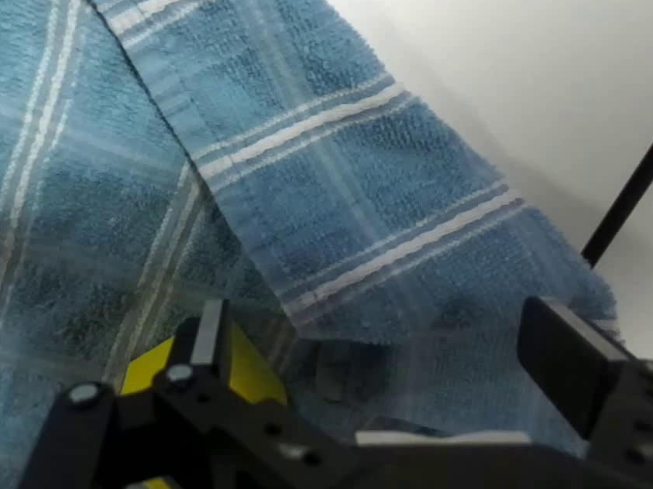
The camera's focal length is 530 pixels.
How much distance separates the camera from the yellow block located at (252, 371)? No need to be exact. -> Around 22 cm.
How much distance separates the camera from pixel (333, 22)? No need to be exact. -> Around 19 cm.
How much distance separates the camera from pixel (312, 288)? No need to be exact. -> Around 21 cm.
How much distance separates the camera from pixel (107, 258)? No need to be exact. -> Around 21 cm.
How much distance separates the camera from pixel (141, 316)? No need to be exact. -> Around 22 cm.
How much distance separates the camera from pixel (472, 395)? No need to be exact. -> Around 24 cm.
